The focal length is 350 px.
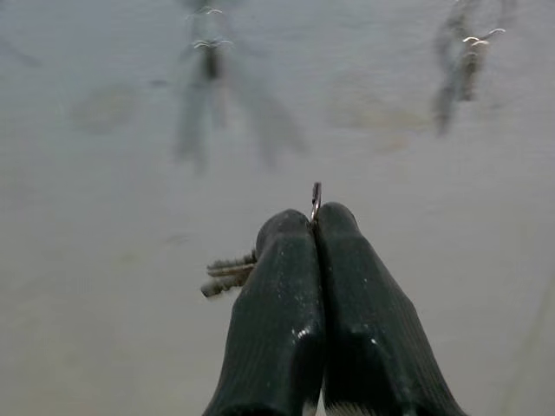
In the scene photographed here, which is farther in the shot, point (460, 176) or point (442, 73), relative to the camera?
point (460, 176)

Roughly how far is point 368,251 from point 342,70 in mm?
293

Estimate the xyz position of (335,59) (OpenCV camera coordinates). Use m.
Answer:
(0.057, -0.133, 0.325)

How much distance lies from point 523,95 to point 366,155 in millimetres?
154

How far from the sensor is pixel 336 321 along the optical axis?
61 millimetres

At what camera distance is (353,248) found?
0.07 m

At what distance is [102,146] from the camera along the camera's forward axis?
1.253ft

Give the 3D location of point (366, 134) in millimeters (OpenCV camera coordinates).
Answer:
(94, -69, 359)

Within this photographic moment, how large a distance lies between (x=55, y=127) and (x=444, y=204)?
43.5cm

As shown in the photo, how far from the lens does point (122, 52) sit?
1.089 ft

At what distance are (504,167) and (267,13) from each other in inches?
11.33

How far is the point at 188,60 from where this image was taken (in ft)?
1.09

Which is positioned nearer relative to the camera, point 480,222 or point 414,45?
point 414,45

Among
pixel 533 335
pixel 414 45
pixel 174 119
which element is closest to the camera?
pixel 414 45

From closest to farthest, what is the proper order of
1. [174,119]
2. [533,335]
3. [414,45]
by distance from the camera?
[414,45] → [174,119] → [533,335]

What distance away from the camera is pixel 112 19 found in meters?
0.32

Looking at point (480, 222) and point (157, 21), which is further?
point (480, 222)

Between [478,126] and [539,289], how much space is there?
25.1 cm

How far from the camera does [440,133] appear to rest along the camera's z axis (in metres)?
0.35

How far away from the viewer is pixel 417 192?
0.39 m

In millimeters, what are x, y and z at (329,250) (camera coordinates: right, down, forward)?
(12, 10, 75)

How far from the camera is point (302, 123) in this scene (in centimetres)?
35.6
